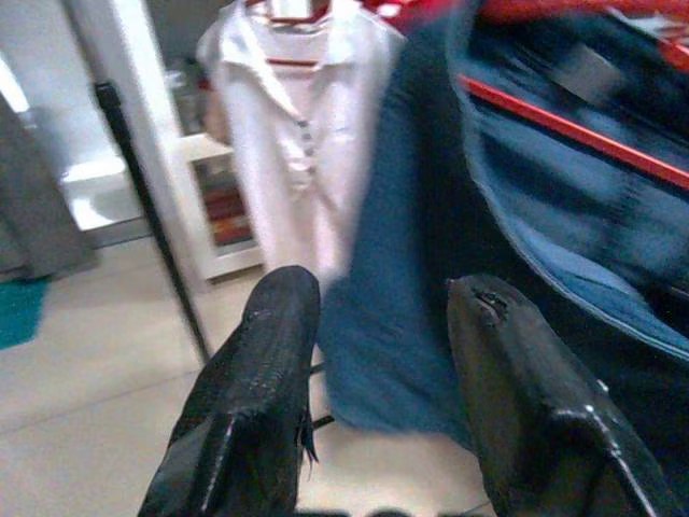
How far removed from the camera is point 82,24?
47.8 cm

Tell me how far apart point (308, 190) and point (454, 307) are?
23.64 inches

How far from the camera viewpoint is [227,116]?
65.3 centimetres

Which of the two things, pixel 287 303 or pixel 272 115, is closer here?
pixel 287 303

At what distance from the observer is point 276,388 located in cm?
6.2

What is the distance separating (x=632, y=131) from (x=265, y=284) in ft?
0.763

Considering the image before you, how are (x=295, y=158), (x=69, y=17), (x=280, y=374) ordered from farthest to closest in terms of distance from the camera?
(x=295, y=158) > (x=69, y=17) > (x=280, y=374)

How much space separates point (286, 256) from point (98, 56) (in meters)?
0.406

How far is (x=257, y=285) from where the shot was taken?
3.59 inches

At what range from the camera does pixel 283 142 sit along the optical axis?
0.646 metres

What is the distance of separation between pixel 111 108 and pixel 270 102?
203 millimetres

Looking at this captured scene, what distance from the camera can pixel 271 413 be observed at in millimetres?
60

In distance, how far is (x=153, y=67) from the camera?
3.064 feet

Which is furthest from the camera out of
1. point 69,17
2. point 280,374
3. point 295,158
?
point 295,158

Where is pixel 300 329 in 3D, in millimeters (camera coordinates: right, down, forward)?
(-8, 12, 76)

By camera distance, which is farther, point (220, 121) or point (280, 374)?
point (220, 121)

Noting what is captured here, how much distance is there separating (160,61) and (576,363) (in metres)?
1.071

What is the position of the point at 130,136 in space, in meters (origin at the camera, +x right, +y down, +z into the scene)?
(-0.274, -0.154, 0.553)

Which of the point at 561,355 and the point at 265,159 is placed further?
the point at 265,159

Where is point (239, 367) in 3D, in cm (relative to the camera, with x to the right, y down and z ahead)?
(-1.6, 1.6, 6.5)

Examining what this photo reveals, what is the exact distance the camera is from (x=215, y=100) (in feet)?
2.145

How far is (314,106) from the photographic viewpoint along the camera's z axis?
0.601 meters

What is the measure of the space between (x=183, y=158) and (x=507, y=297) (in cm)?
108.3
